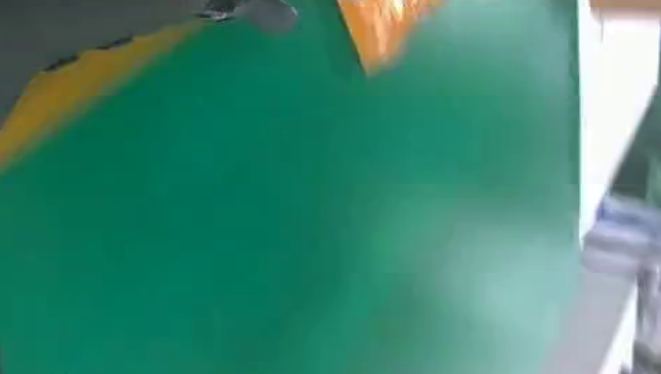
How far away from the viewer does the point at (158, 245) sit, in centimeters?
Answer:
roughly 32.9 cm
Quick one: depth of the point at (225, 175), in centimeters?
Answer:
roughly 35.6 cm
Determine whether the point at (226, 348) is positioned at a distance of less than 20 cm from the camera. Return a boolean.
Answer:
false
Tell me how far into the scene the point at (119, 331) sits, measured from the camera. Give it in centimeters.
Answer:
roughly 32.2 cm
